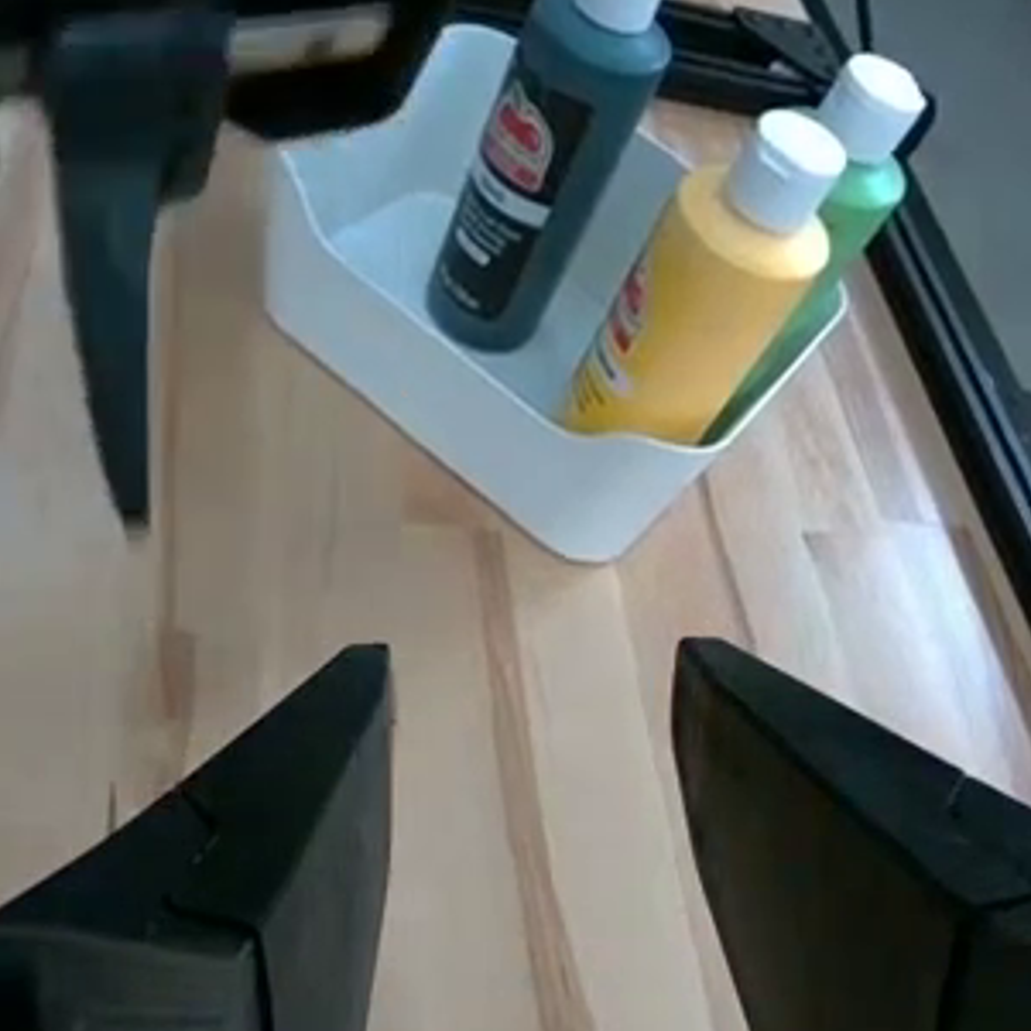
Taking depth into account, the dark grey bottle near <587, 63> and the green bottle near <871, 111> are 0.089m apart.
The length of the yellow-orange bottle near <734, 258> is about 0.108m.
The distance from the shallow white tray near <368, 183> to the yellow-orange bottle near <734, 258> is 0.205m.
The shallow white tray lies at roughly 0.467m from the camera.
